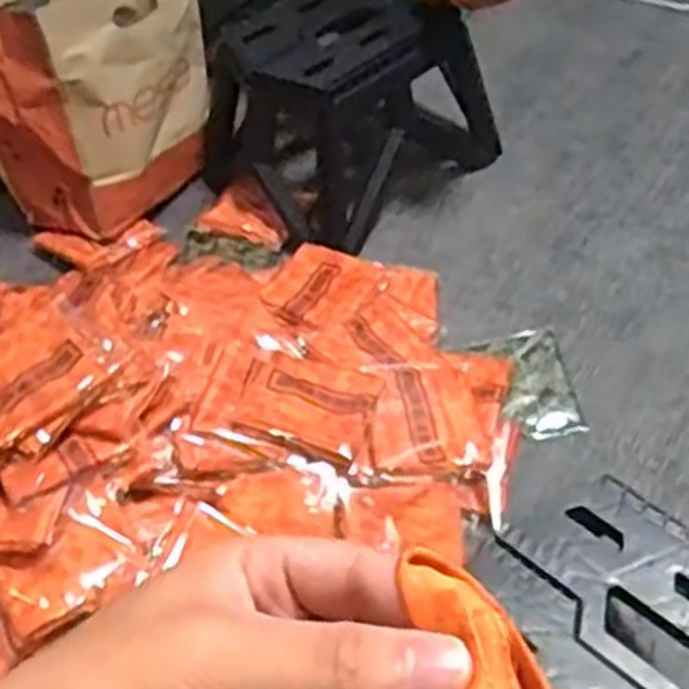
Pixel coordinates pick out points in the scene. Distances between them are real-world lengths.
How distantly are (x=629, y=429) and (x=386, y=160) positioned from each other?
1.463 ft

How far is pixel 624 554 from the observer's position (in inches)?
27.27

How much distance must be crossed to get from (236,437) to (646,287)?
54.7cm

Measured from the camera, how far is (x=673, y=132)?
1.35 metres

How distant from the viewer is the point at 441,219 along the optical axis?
127.8 cm

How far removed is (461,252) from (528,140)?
24.8cm

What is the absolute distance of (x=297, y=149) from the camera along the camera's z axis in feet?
3.90

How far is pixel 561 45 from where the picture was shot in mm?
1473

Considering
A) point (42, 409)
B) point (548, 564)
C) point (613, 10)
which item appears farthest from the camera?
point (613, 10)

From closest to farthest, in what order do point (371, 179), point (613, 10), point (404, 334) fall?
point (404, 334) < point (371, 179) < point (613, 10)

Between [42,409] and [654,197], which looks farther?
[654,197]

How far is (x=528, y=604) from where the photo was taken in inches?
26.69

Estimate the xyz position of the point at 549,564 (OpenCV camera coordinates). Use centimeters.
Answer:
(14.8, 15.8, 69.5)

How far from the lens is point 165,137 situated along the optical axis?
1.25 m

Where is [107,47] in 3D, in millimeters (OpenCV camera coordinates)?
(-276, -347, 1131)

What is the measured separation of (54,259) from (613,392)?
72.5cm

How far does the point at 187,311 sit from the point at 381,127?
34.4 cm

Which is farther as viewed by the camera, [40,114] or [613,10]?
[613,10]

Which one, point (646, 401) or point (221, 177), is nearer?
point (646, 401)

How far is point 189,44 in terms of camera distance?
1244 millimetres

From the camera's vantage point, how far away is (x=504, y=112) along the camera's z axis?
4.635 feet

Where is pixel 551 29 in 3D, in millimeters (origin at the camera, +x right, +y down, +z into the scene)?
(318, -485, 1488)

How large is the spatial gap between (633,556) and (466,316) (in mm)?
499
